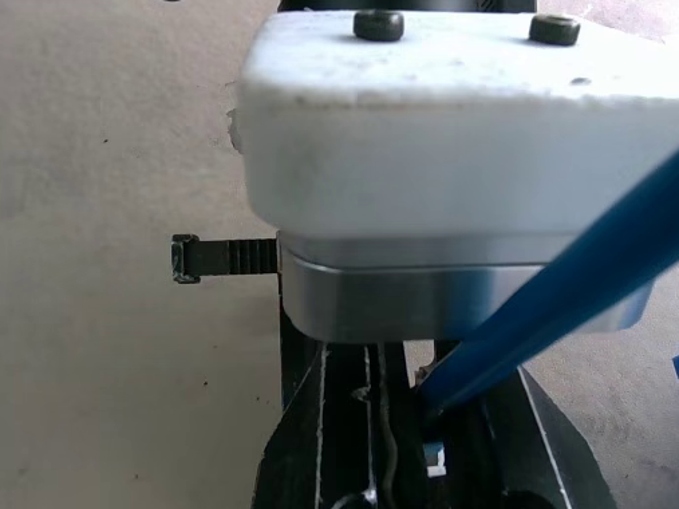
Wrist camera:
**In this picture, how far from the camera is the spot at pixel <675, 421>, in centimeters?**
14.2 centimeters.

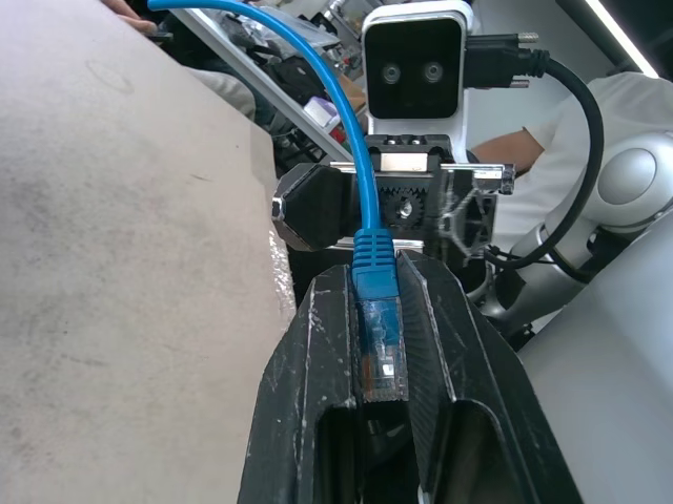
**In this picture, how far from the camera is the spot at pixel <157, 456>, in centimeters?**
19.4 centimeters.

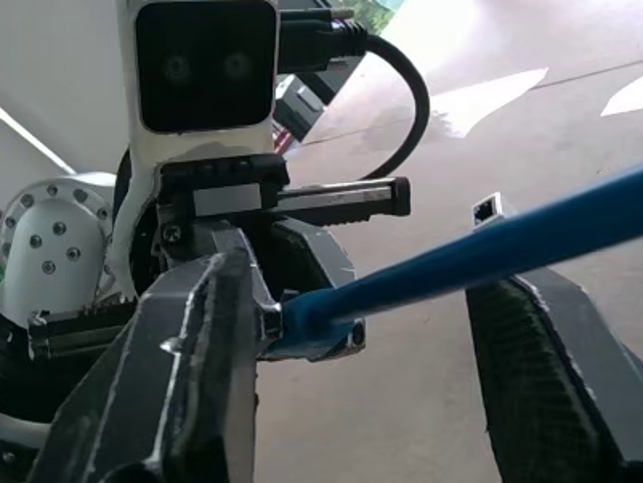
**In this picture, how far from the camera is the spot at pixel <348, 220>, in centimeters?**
19.6 centimeters.

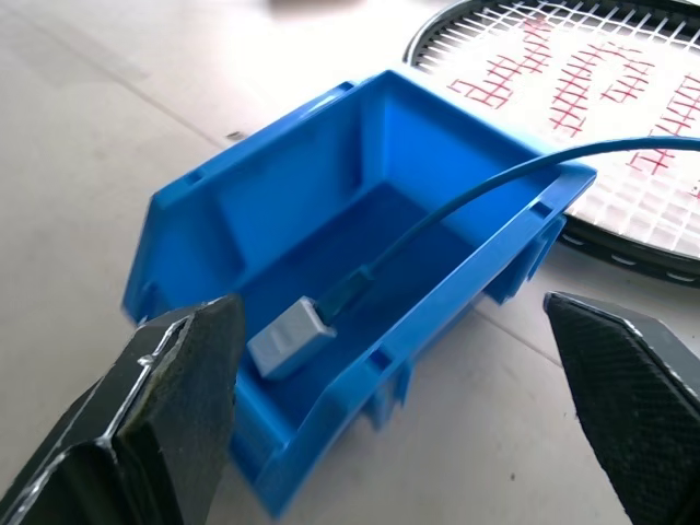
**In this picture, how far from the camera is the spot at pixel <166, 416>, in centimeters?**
6.2 centimeters.

